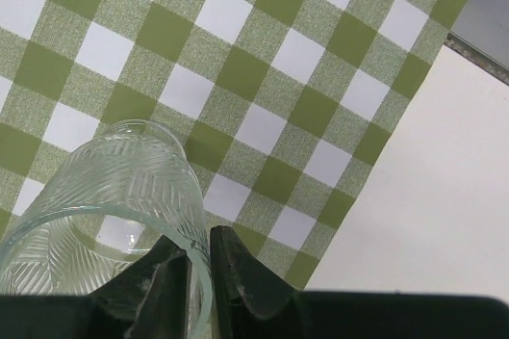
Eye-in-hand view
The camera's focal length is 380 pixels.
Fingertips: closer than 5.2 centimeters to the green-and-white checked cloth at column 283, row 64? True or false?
False
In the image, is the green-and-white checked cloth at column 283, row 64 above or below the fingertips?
Above
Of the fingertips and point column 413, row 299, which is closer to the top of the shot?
The fingertips
